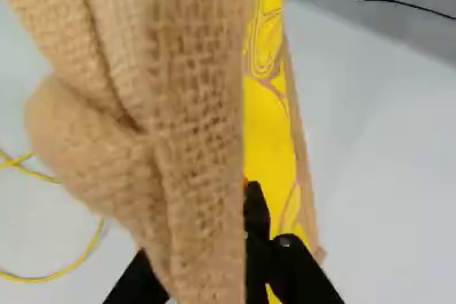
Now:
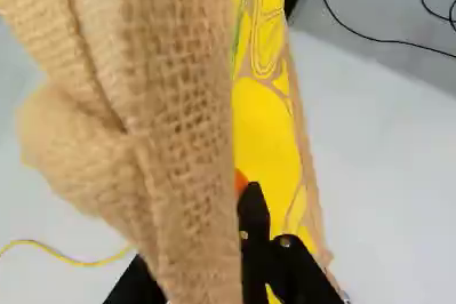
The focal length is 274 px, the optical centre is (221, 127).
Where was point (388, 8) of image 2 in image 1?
out of view
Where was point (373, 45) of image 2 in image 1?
[357, 4]
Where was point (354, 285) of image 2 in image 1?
[341, 276]
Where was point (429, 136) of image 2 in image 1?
[418, 108]
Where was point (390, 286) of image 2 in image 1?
[378, 274]
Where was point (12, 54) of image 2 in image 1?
out of view
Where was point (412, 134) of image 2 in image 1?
[400, 107]
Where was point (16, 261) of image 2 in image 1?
out of view
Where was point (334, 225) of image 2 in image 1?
[317, 214]
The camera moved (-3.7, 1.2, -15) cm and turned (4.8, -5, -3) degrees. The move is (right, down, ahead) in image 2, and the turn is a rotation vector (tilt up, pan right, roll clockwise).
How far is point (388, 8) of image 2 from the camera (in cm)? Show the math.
Same point in image 1: out of view, so can't triangulate
Depth ≈ 95.2 cm
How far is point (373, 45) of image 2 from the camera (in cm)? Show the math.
Same point in image 1: (357, 4)
Lens distortion: small
With the camera's turn undone = (357, 4) rotated by (-4.8, 5, 3) degrees = (389, 33)
Disparity in x = 389 - 373 = 16 px
Pixels from centre = 389 - 221 = 168 px
Depth = (focal length · move right - pixels from centre · move ahead) / disparity = (274 · (-3.7) - 168 · (-15)) / 16 = (-1013.8 - (-2520)) / 16 = 1506.2 / 16 = 94.1 cm
